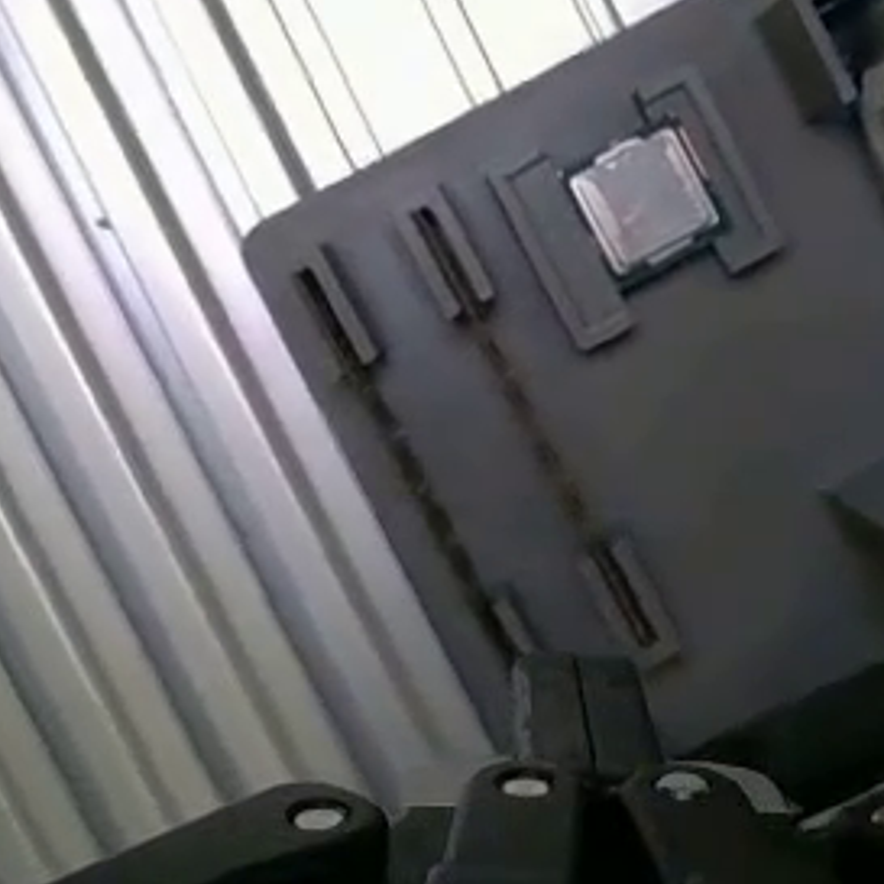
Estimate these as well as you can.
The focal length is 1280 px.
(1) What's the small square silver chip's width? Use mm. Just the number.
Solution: 34
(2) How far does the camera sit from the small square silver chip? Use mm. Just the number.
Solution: 351
